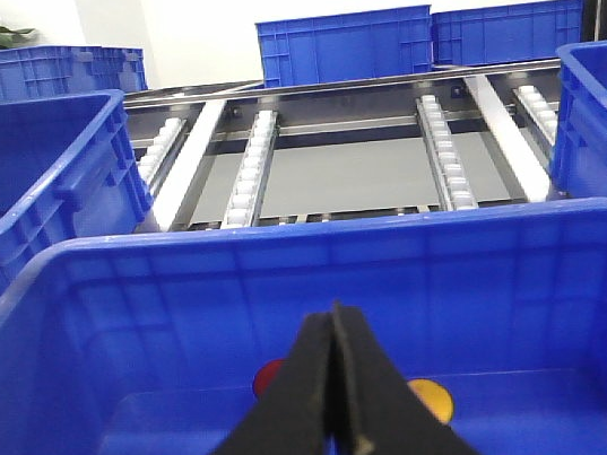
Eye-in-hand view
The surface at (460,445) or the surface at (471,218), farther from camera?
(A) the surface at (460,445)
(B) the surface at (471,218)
B
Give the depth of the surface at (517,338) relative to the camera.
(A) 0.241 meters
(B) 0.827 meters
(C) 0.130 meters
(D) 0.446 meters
D
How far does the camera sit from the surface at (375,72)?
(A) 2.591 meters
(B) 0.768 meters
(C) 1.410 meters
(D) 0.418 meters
C
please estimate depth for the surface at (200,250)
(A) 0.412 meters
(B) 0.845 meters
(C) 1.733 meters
A
